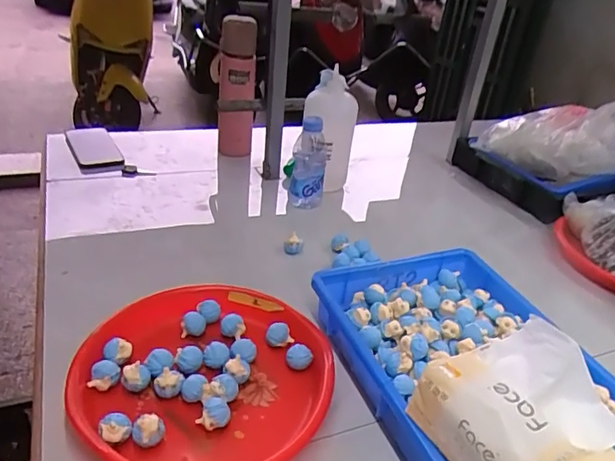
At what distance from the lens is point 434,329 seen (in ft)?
1.803

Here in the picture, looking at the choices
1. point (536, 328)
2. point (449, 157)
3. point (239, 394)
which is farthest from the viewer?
point (449, 157)

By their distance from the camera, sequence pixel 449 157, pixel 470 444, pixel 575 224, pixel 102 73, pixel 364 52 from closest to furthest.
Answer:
pixel 470 444, pixel 575 224, pixel 449 157, pixel 102 73, pixel 364 52

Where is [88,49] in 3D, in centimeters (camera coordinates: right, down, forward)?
(-89.3, -73.7, 210.1)

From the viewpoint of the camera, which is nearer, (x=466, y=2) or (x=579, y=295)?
(x=579, y=295)

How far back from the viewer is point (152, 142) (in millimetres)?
1014

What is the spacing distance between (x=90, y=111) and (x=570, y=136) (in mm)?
1996

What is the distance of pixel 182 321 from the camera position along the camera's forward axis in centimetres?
57.5

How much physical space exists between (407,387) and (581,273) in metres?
0.437

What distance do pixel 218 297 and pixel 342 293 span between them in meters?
0.156

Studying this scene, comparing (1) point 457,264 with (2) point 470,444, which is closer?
(2) point 470,444

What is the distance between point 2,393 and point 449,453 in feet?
4.258

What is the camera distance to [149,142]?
101.2 cm

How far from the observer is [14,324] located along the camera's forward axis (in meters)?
1.507

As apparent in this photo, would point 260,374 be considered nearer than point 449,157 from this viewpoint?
Yes

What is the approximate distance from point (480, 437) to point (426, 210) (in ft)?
2.133

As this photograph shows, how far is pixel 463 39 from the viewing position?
2.398m

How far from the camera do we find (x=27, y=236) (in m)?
1.906

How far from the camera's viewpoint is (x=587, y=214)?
0.830 m

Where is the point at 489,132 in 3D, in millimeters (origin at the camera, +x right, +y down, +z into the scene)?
(362, -193, 1005)

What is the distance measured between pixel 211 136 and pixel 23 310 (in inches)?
37.24

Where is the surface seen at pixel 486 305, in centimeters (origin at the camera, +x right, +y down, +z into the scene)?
(22.3, 9.3, 62.8)

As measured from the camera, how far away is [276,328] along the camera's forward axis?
580 millimetres
